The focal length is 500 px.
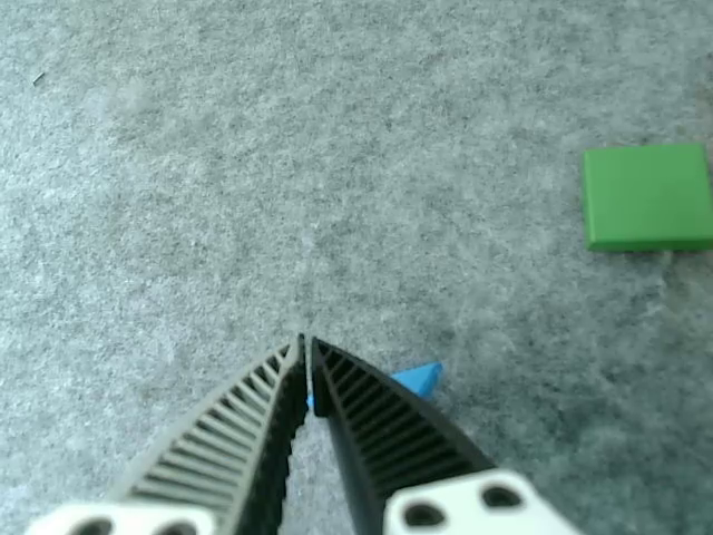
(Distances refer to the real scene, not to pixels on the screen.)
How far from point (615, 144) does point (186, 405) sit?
0.602 ft

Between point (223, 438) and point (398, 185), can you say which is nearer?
point (223, 438)

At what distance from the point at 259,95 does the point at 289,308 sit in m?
0.105

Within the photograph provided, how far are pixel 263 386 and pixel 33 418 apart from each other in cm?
15.2

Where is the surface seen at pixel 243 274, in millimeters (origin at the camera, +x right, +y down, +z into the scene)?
(-46, 2, 203)

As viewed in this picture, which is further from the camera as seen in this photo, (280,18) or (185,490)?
(280,18)

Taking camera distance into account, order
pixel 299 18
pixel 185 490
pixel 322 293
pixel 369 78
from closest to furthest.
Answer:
1. pixel 185 490
2. pixel 322 293
3. pixel 369 78
4. pixel 299 18

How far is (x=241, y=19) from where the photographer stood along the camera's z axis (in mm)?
252

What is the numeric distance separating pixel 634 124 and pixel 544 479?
126 millimetres

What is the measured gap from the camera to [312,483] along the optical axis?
0.553 feet

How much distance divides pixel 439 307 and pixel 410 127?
0.252ft

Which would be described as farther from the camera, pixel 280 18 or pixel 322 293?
pixel 280 18

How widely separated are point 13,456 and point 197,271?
0.103 metres

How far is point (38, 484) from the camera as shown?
194 millimetres

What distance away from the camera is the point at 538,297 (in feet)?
0.557

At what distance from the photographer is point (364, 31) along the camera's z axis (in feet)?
0.749

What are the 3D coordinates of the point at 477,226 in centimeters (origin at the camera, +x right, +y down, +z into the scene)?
(4.4, -1.6, 18.4)

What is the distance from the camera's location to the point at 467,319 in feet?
0.569

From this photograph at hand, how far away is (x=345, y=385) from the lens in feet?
0.367

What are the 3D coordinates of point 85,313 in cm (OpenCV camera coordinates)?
(-11.6, 1.9, 21.6)

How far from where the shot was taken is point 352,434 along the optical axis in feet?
0.311

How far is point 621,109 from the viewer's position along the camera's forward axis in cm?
18.4

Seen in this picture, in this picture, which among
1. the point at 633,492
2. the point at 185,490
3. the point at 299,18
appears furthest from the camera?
the point at 299,18
